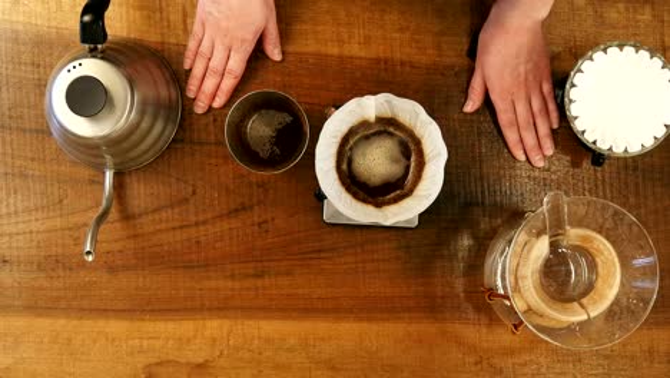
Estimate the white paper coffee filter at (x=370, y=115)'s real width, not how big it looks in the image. Approximately 4.7 inches.
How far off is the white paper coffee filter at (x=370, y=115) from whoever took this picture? That's 36.4 inches.
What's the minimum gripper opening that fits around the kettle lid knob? 1.4 inches, roughly.
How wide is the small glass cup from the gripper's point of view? About 3.1 inches, judging by the image.
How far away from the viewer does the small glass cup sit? The depth is 38.2 inches.
